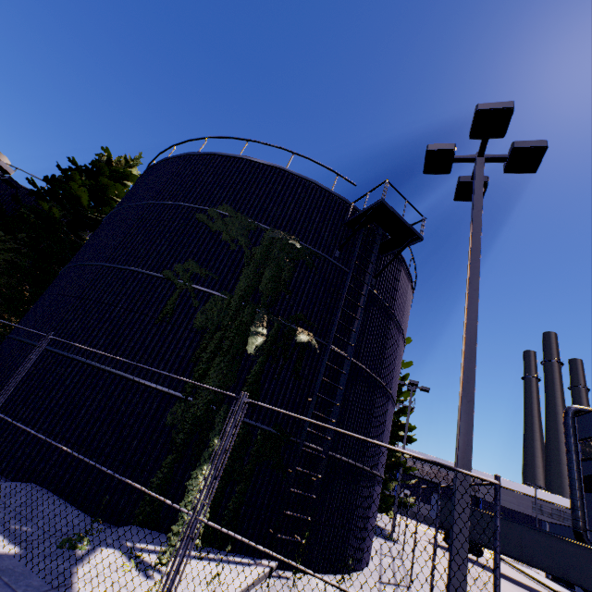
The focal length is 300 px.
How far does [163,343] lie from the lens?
8484mm

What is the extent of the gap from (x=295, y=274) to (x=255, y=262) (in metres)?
1.44

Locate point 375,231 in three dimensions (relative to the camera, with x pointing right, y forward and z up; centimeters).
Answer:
(331, 1238, 269)

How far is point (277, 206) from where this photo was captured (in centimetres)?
1123

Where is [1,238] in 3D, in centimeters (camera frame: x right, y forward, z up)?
(-1558, 1565, 306)

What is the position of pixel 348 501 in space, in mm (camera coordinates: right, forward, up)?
(1673, 9477, -6589)

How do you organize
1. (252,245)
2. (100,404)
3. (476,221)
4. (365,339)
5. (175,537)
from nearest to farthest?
(175,537)
(476,221)
(100,404)
(252,245)
(365,339)

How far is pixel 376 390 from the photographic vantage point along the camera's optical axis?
37.5 ft

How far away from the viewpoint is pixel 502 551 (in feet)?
74.3

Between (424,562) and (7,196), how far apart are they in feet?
110

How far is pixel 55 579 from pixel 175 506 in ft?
6.28

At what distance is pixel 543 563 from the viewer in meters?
20.7

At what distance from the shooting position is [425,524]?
43906mm

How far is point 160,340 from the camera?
852 cm

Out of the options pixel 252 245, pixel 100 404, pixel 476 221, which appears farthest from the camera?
pixel 252 245

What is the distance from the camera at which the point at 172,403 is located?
784cm

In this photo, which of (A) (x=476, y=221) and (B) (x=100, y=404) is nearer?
(A) (x=476, y=221)

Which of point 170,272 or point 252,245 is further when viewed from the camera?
point 252,245

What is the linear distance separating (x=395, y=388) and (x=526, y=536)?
20.4 meters

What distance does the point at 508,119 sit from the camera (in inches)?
243

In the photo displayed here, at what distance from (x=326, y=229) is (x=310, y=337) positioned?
14.5 feet

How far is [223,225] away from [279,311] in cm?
372

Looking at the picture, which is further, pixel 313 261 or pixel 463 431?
pixel 313 261
